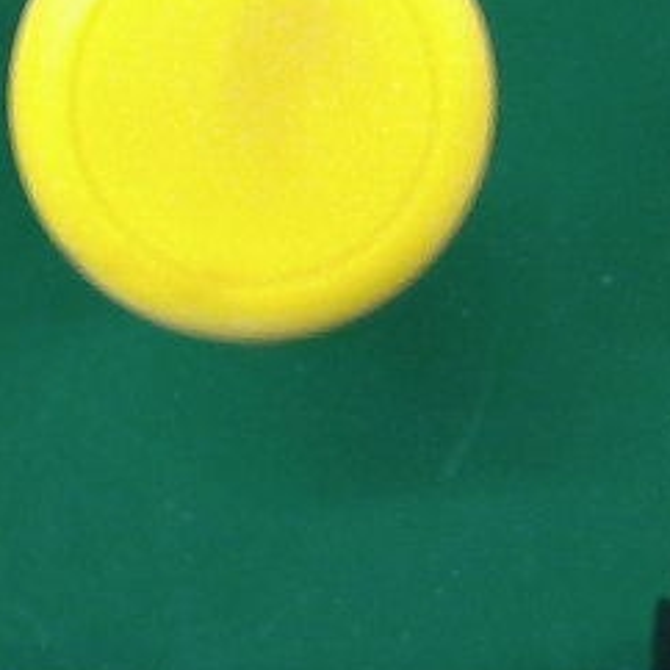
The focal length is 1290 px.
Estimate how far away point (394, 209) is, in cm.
13.8
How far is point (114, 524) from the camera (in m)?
0.181
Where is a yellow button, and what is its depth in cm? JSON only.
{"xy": [253, 73], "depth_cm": 13.6}
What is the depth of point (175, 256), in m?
0.138
